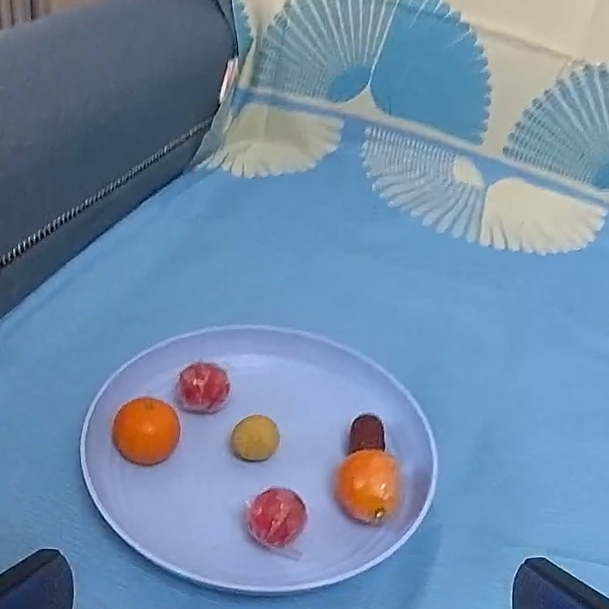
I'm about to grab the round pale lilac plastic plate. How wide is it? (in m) 0.197 meters
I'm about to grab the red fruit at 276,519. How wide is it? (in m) 0.032 meters
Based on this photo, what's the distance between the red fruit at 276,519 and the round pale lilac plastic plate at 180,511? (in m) 0.058 meters
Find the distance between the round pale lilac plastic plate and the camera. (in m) 0.363 meters
